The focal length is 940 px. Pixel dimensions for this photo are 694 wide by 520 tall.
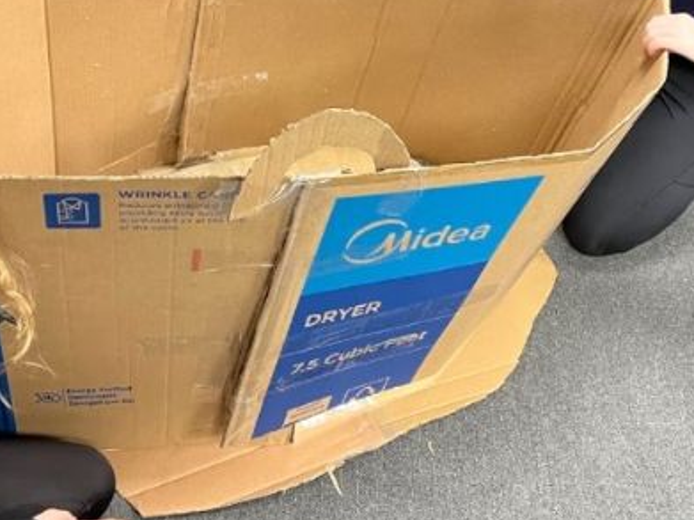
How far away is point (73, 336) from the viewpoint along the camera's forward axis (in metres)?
0.92

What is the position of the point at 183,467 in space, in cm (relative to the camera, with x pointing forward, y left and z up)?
(122, 21, -27)

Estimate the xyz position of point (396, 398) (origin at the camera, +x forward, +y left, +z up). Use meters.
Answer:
(1.34, -0.07, -0.19)

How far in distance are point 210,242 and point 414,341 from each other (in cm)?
43

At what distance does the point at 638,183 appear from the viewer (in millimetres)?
1482

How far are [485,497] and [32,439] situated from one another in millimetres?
602

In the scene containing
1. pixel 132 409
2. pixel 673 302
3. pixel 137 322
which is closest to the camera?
pixel 137 322

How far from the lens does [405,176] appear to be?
79cm

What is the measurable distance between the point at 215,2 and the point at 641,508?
0.89 m

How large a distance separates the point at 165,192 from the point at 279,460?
0.61m

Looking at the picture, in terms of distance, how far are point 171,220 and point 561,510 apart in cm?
78

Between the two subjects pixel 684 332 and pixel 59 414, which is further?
pixel 684 332

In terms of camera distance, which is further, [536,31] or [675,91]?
[675,91]

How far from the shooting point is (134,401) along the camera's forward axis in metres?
1.08

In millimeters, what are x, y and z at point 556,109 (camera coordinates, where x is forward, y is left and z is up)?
(1266, -278, 202)

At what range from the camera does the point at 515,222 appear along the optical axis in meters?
0.95

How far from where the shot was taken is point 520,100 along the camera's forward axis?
128 centimetres

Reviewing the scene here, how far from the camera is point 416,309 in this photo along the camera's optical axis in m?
1.08

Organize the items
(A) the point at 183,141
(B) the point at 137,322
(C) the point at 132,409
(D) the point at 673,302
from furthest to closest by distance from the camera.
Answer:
(D) the point at 673,302 > (A) the point at 183,141 > (C) the point at 132,409 > (B) the point at 137,322

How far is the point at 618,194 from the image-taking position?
1.49 metres

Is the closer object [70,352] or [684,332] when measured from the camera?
[70,352]

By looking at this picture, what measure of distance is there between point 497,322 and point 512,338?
3cm

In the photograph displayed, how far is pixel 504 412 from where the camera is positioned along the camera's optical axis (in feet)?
4.52
